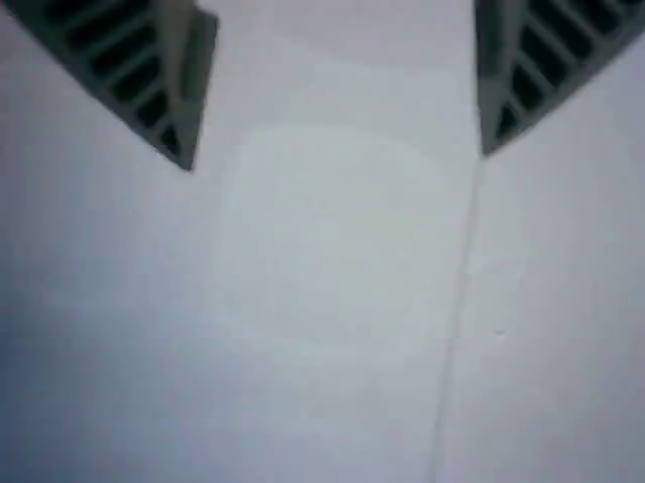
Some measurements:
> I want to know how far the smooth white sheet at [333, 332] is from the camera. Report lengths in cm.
The smooth white sheet at [333, 332] is at a depth of 23.7 cm.
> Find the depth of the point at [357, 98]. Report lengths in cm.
The point at [357, 98] sits 22.4 cm from the camera.
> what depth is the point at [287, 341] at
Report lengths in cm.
The point at [287, 341] has a depth from the camera of 23.7 cm.
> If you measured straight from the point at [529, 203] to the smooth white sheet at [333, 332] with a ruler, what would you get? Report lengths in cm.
A straight line from the point at [529, 203] to the smooth white sheet at [333, 332] would be 11.8 cm long.
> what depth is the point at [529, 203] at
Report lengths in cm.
Along the camera's viewing axis, the point at [529, 203] is 23.0 cm out.
